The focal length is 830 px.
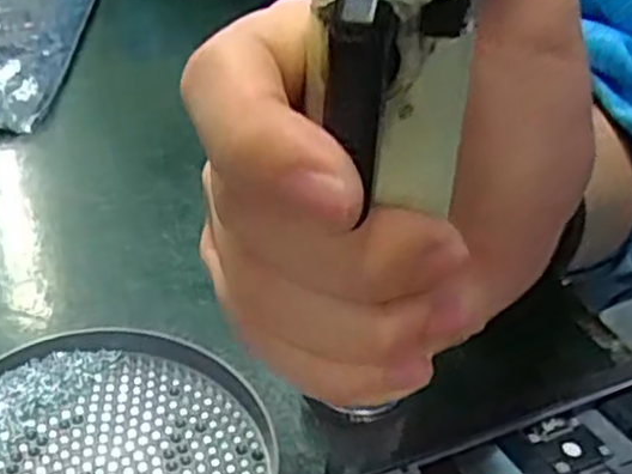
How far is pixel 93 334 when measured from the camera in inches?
11.99

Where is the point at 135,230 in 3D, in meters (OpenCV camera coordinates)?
(-0.087, -0.003, 0.391)

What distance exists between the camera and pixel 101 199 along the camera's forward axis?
16.07 inches

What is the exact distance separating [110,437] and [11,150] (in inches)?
8.85

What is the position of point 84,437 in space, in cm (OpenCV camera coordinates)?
(-8.0, 6.9, 27.5)

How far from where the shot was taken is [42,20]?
0.533 metres

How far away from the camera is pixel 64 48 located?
1.738 feet

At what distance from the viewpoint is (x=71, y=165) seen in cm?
42.5

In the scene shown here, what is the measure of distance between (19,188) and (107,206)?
50 millimetres

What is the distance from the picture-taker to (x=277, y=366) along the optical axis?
0.633 ft

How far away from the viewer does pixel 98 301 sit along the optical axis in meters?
0.344

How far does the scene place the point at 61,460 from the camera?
26.7 cm

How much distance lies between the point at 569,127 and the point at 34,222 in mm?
269

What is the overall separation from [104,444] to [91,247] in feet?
0.408

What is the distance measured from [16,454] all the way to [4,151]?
0.747 feet

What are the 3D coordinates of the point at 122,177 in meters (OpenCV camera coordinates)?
(-0.102, -0.032, 0.428)

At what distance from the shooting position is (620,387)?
29.5 centimetres
